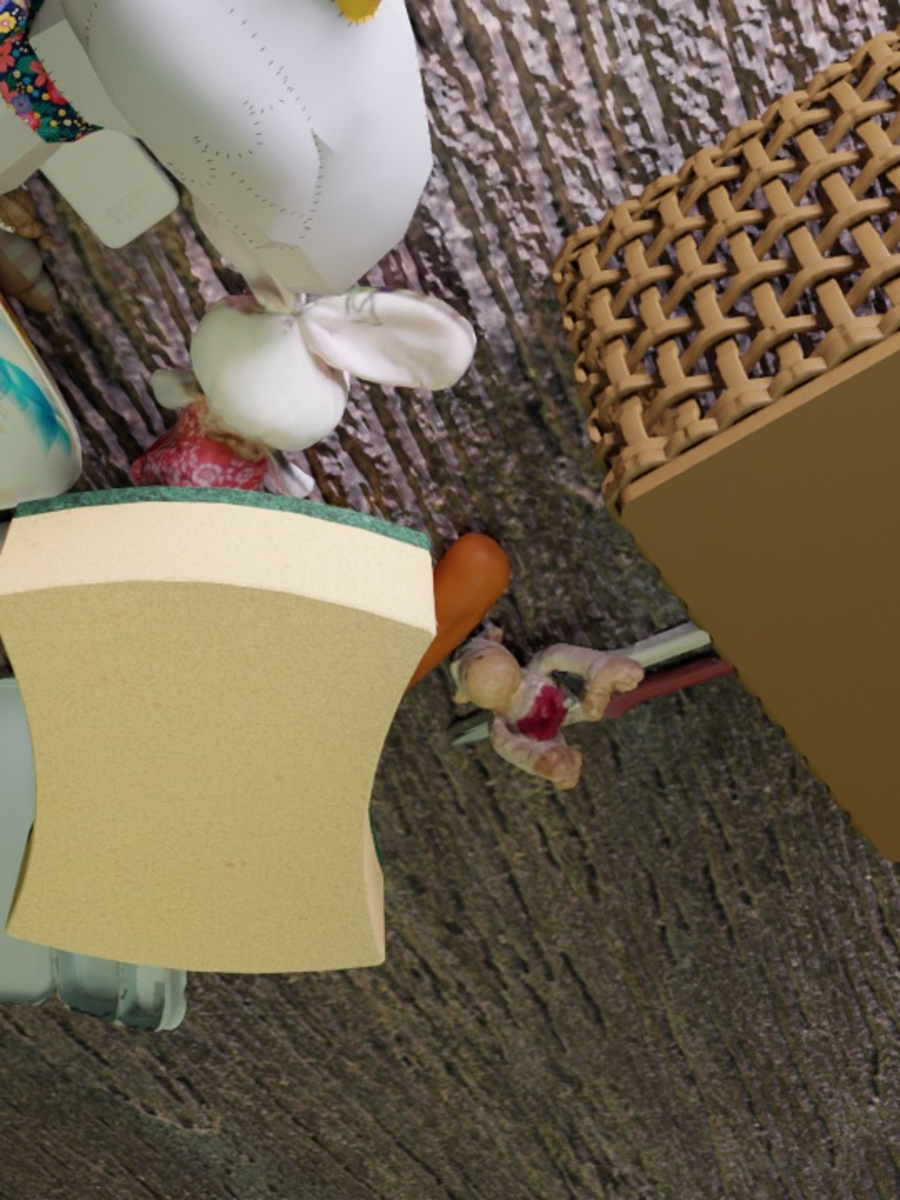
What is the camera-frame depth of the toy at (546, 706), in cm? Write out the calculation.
Edges: (471, 638), (601, 719)
Real size across the line of sight ≈ 8.7 cm
Size in pixels = √((601 − 471)² + (719 − 638)²) = 153 px
Focal length ≈ 1530 px
Distance = focal length × real size ÷ size in pixels = 1530 × 8.7 ÷ 153 = 87.0 cm
